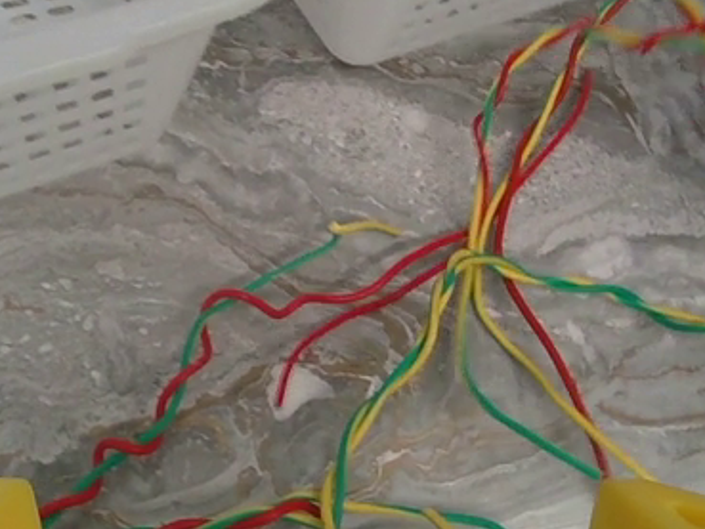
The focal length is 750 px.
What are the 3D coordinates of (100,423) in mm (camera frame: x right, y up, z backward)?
(-79, -49, -230)

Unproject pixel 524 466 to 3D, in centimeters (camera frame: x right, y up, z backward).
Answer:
(5.5, -6.6, -25.0)

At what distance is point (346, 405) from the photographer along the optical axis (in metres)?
0.25

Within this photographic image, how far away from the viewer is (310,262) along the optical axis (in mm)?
270

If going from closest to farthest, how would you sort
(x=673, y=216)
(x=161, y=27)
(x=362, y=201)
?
1. (x=161, y=27)
2. (x=362, y=201)
3. (x=673, y=216)

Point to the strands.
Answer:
(337, 518)

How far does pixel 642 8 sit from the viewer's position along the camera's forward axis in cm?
36.9

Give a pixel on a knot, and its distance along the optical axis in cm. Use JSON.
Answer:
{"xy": [467, 258], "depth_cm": 27.7}

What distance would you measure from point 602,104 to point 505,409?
0.15 metres

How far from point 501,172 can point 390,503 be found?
0.457 feet

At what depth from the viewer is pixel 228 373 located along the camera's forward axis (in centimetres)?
24.5

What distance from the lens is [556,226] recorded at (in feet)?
0.98

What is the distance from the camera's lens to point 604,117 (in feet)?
1.08

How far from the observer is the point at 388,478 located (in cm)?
24.0

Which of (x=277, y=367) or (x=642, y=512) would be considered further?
(x=277, y=367)

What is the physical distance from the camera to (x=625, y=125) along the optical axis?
0.33 metres

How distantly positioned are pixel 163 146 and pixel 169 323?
7.4 centimetres

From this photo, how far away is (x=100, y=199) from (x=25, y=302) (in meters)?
0.05

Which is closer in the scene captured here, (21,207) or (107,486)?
(107,486)
